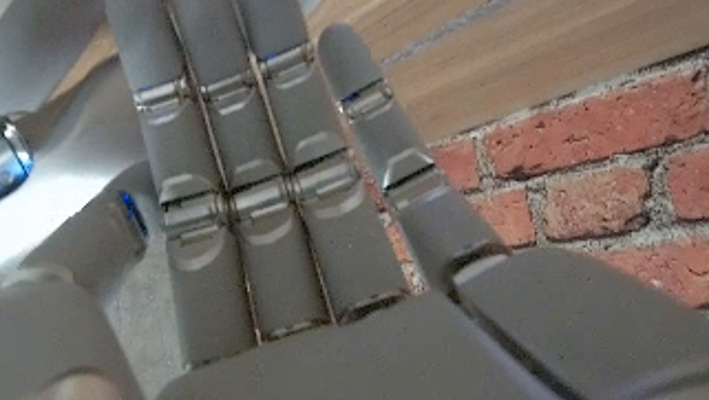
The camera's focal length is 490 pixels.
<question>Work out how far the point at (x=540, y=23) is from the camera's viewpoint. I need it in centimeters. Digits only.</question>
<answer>39.2</answer>
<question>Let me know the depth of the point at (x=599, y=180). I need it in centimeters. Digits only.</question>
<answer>55.3</answer>
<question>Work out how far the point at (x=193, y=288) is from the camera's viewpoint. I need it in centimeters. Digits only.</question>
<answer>9.2</answer>
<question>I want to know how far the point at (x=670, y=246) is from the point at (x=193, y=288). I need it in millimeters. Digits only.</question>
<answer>519</answer>
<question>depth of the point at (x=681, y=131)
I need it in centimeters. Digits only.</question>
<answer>52.5</answer>
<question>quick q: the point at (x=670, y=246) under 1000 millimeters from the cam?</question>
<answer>yes</answer>
